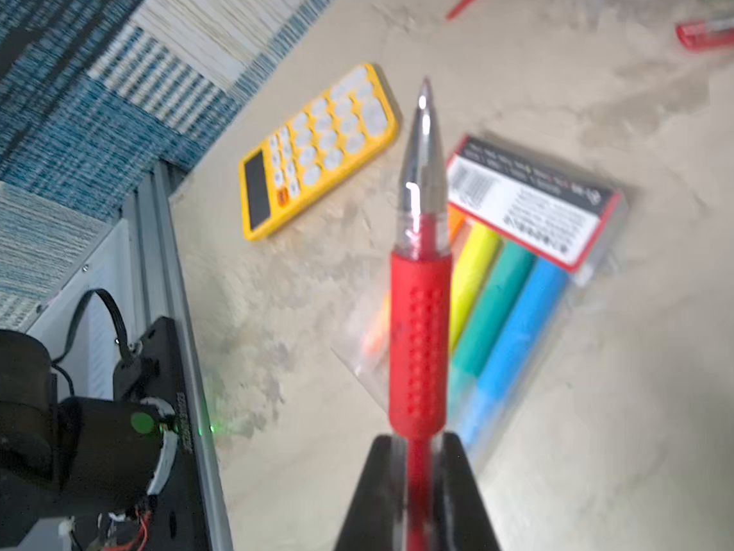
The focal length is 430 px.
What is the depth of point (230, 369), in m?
0.302
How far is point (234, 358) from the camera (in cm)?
30.5
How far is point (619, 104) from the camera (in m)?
0.218
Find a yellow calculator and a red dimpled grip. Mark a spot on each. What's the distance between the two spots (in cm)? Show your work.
Yellow calculator: pixel (342, 128), depth ≈ 31.5 cm
Red dimpled grip: pixel (411, 417), depth ≈ 7.6 cm
Difference across the image ≈ 10.6 cm
Depth difference = 31.5 - 7.6 = 23.9 cm
Distance = sqrt(difference across the image^2 + depth difference^2) = sqrt(10.6^2 + 23.9^2) = 26.1 cm
